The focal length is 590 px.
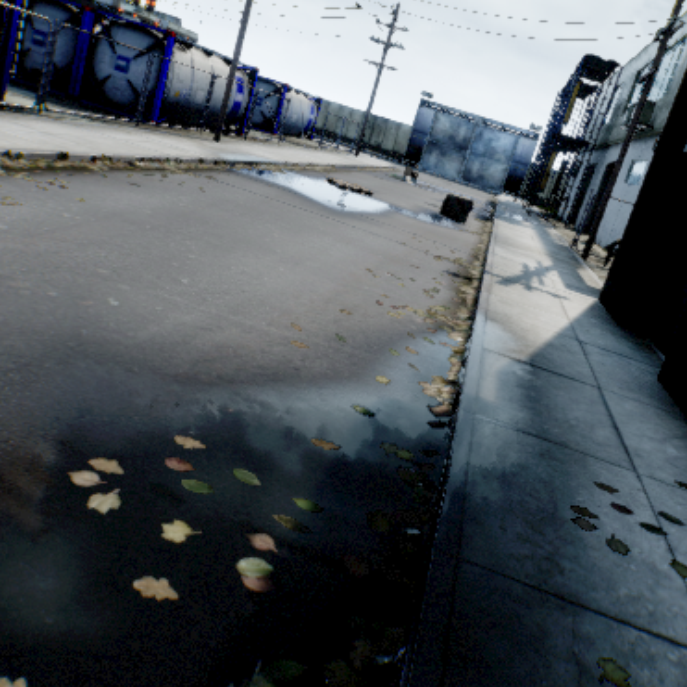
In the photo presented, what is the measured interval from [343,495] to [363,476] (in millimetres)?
277

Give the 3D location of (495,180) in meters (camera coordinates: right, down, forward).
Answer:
(14.38, -15.39, 53.12)

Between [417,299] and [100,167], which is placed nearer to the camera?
[417,299]

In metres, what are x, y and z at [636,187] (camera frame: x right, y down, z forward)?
(11.26, -5.95, 21.13)

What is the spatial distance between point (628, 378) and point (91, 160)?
32.5 feet

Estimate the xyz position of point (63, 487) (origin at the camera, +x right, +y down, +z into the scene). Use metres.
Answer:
(-1.37, 0.69, 3.26)

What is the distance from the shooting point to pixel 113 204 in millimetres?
8915

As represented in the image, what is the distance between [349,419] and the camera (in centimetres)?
468

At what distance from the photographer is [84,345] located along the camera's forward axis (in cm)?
469

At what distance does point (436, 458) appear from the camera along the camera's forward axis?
4475mm

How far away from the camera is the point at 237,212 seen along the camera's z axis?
10.9 m

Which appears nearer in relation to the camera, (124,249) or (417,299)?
(124,249)

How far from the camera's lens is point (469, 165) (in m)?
53.4

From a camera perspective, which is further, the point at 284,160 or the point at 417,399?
the point at 284,160

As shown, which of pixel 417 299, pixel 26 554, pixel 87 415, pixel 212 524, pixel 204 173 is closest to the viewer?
pixel 26 554

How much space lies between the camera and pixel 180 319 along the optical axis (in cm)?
562

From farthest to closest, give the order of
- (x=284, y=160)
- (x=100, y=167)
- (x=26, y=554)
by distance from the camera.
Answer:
(x=284, y=160) → (x=100, y=167) → (x=26, y=554)

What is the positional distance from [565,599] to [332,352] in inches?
128

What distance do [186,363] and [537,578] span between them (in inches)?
117

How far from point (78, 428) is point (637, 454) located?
4245 millimetres

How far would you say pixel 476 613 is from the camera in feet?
9.35

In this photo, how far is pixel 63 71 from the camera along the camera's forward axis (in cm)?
1972

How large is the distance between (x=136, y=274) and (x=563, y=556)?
4904mm
